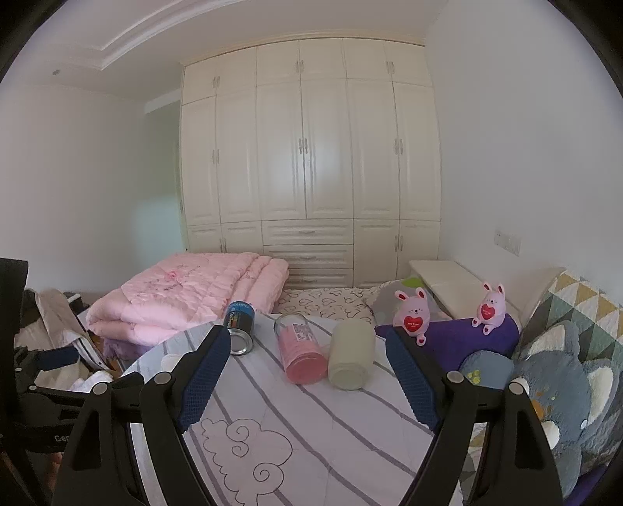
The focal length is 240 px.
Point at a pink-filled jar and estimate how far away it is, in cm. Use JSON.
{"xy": [303, 361], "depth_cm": 33.2}
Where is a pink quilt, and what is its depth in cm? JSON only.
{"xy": [187, 290], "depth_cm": 107.5}
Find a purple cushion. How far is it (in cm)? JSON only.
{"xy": [451, 341], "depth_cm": 62.2}
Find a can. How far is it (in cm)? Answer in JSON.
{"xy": [238, 318], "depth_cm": 43.1}
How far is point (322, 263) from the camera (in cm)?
206.0
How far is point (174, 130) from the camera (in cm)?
268.7
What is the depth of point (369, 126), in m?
1.659
